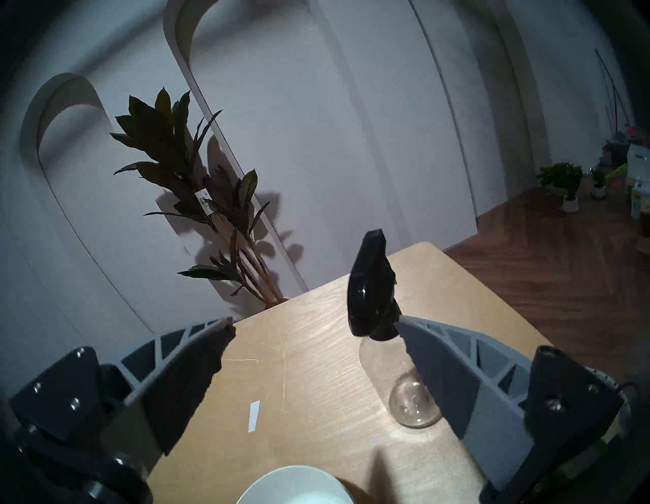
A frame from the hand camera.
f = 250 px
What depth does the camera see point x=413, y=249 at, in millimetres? Along the camera's viewing axis, point x=413, y=249 is 475 millimetres out.
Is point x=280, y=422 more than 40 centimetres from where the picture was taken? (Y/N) N.
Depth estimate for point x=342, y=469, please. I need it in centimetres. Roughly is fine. In this image, the depth of point x=342, y=469 is roughly 21 centimetres.
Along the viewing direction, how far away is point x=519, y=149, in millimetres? Seen from the camera, point x=519, y=149 lies at a depth of 1673 millimetres.
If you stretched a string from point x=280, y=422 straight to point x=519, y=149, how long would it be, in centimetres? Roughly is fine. The vector from point x=280, y=422 to point x=519, y=149 has a length of 234 centimetres.
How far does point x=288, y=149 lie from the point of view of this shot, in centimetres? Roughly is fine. Measured from the camera, point x=288, y=149 is 151 centimetres away.
